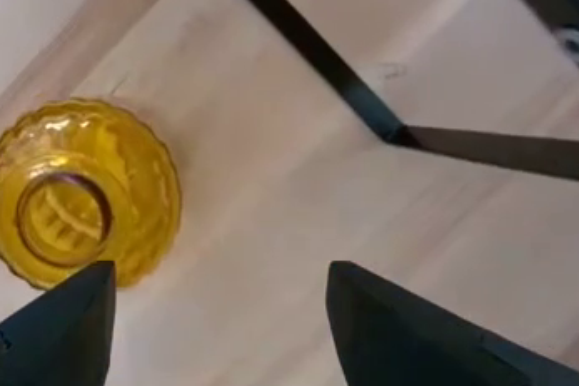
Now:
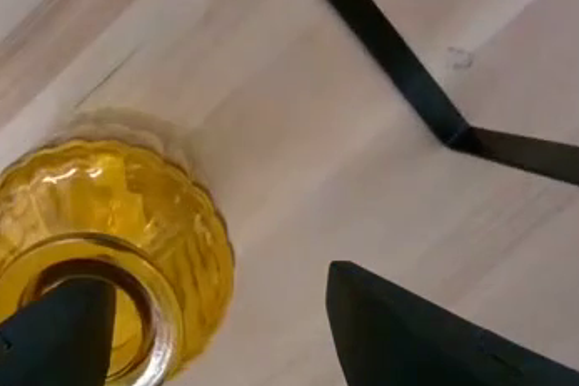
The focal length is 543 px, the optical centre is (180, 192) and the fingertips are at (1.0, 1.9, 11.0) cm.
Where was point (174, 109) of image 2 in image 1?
[160, 118]
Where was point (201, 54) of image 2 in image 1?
[178, 74]
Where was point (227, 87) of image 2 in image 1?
[201, 100]
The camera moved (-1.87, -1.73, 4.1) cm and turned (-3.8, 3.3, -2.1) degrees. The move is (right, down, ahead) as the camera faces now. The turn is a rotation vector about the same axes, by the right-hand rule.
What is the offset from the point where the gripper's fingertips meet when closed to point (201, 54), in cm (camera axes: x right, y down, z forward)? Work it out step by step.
Match in image 1: (178, 74)
Lens distortion: small
Corrected for the turn = (178, 74) rotated by (3.8, -3.3, 2.1) degrees = (151, 35)
Disparity in x = 151 − 201 = -50 px
Pixels from centre = 151 − 180 = -29 px
Depth = (focal length × move right − pixels from centre × move ahead) / disparity = (543 × (-1.87) − (-29) × 4.1) / (-50) = (-1015.41 − (-118.9)) / (-50) = -896.51 / (-50) = 17.9 cm
Right of the camera = (x − centre x) × depth / focal length = (201 − 180) × 17.9 / 543 = 0.7 cm
Down from the camera = (y − centre y) × depth / focal length = (54 − 192) × 17.9 / 543 = -4.5 cm
From the fingertips = (right, down, depth) − fingertips = (0.7, -4.5, 17.9) − (1.0, 1.9, 11.0) = (-0.3, -6.4, 6.9) cm
Between the fingers? no
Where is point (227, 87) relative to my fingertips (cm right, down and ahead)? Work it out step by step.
Match in image 1: (201, 100)
Lens distortion: small
Corrected for the turn = (201, 100) rotated by (3.8, -3.3, 2.1) degrees = (174, 63)
Disparity in x = 174 − 227 = -53 px
Pixels from centre = 174 − 180 = -6 px
Depth = (focal length × move right − pixels from centre × move ahead) / disparity = (543 × (-1.87) − (-6) × 4.1) / (-53) = (-1015.41 − (-24.6)) / (-53) = -990.81 / (-53) = 18.7 cm
Right of the camera = (x − centre x) × depth / focal length = (227 − 180) × 18.7 / 543 = 1.6 cm
Down from the camera = (y − centre y) × depth / focal length = (87 − 192) × 18.7 / 543 = -3.6 cm
From the fingertips = (right, down, depth) − fingertips = (1.6, -3.6, 18.7) − (1.0, 1.9, 11.0) = (0.6, -5.5, 7.7) cm
Between the fingers? no
